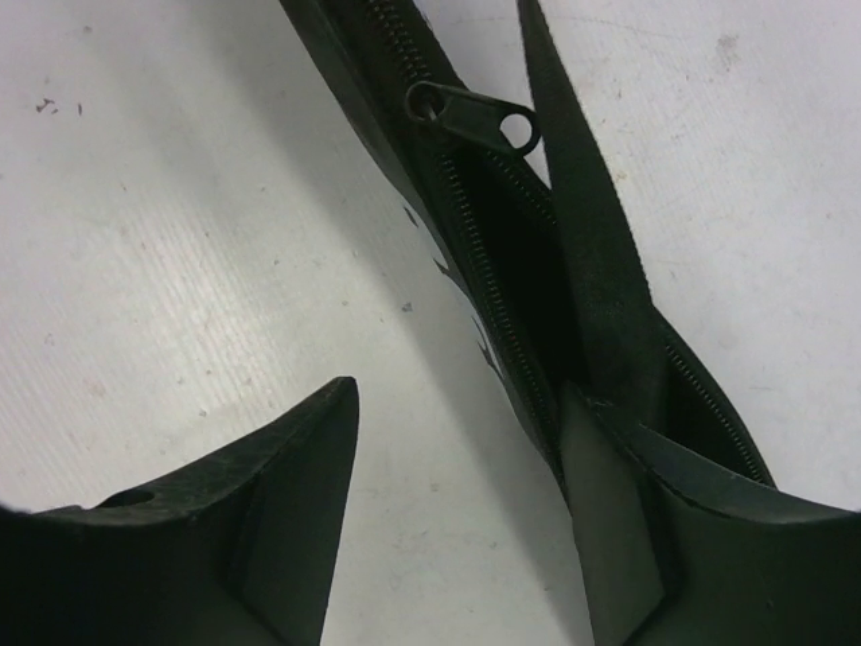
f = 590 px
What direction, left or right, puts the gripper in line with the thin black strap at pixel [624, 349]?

Right, that's it.

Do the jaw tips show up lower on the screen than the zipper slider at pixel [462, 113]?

Yes.

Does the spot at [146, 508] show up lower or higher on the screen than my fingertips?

In the 2D image, the spot at [146, 508] appears lower than the fingertips.

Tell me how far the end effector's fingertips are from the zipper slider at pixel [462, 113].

It measures 68 mm.

